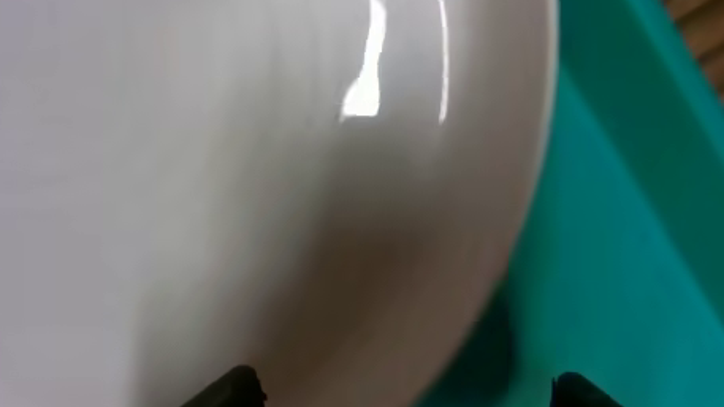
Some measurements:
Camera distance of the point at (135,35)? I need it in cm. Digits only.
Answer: 10.8
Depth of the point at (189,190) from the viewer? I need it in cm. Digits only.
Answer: 11.0
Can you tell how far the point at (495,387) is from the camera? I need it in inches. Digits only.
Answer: 4.3
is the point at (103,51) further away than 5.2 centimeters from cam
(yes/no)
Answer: yes
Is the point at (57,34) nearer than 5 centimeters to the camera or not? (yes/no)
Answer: no
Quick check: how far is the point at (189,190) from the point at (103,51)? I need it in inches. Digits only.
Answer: 1.3
